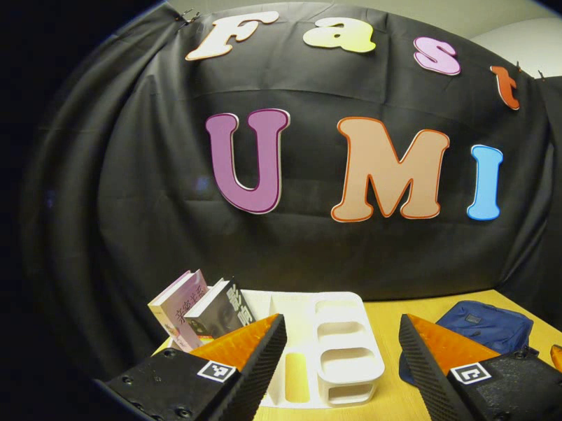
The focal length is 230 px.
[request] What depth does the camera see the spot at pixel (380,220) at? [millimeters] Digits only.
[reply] 558
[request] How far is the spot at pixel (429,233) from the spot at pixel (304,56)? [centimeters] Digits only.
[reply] 69.9
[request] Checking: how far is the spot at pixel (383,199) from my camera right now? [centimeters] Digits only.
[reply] 54.0
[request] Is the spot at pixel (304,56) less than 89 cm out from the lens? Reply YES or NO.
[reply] YES
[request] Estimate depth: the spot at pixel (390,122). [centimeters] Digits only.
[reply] 49.3
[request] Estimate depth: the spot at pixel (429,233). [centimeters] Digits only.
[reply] 54.3
